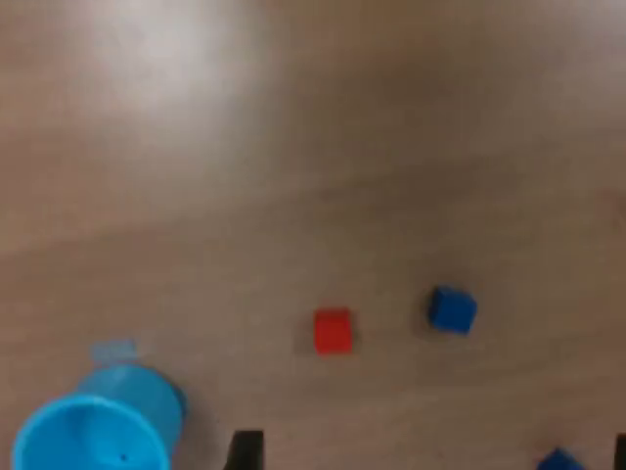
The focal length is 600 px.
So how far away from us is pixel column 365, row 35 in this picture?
around 40 centimetres
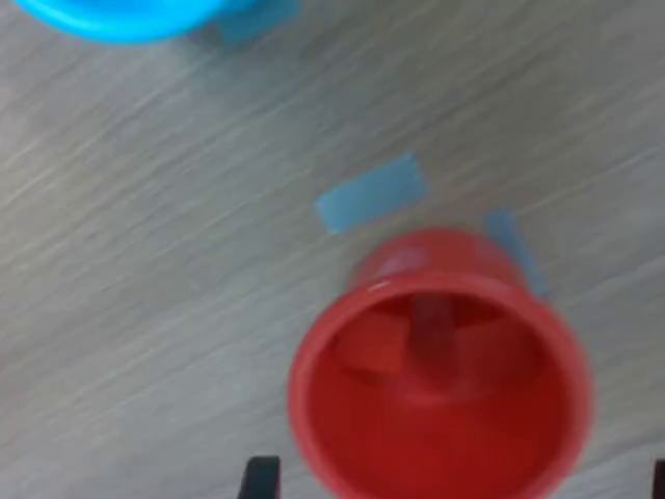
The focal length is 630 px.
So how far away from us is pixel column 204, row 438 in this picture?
around 31 centimetres
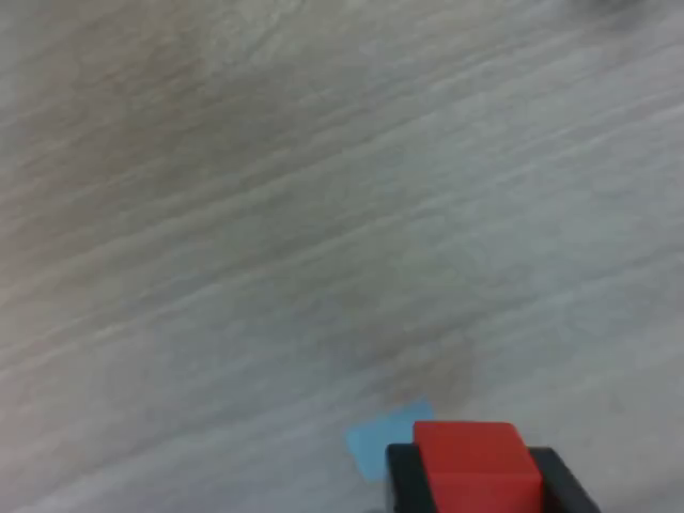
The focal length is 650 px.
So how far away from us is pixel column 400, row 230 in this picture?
around 18 centimetres
